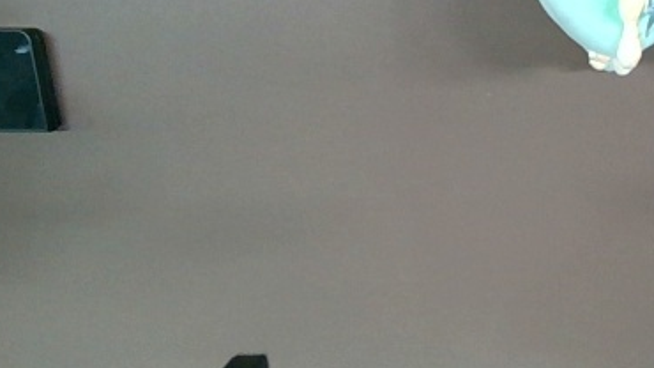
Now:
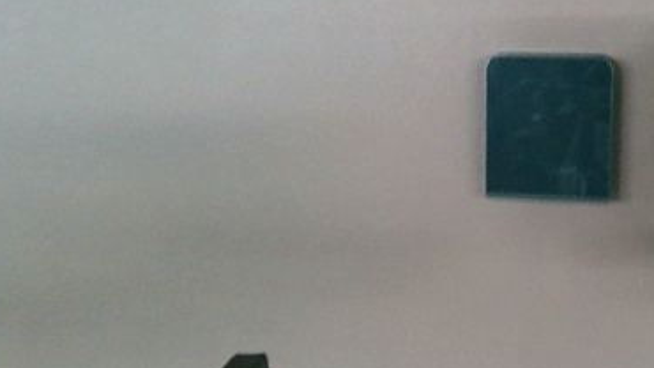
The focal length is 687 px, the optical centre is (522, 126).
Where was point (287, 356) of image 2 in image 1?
[222, 172]
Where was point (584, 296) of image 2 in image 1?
[447, 108]
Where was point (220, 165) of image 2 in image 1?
[157, 21]
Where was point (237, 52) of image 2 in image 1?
out of view
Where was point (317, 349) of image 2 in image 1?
[246, 165]
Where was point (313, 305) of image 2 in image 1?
[241, 129]
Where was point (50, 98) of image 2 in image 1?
out of view
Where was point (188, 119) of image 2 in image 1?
out of view
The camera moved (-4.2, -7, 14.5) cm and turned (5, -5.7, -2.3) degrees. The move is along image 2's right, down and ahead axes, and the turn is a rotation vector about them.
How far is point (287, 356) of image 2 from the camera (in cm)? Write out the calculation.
Match in image 1: (222, 172)
Lens distortion: small
Corrected for the turn = (222, 172) rotated by (-5, 5.7, 2.3) degrees = (295, 219)
Shift in y = 219 - 356 = -137 px
Pixels from centre = 219 - 126 = 93 px
Depth = (focal length * move down - pixels from centre * move ahead) / shift = (687 * (-7) - 93 * 14.5) / (-137) = (-4809 - 1348.5) / (-137) = -6157.5 / (-137) = 44.9 cm
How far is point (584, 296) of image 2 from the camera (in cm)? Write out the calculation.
Match in image 1: (447, 108)
Lens distortion: small
Corrected for the turn = (447, 108) rotated by (-5, 5.7, 2.3) degrees = (515, 166)
Shift in y = 166 - 296 = -130 px
Pixels from centre = 166 - 126 = 40 px
Depth = (focal length * move down - pixels from centre * move ahead) / shift = (687 * (-7) - 40 * 14.5) / (-130) = (-4809 - 580) / (-130) = -5389 / (-130) = 41.5 cm
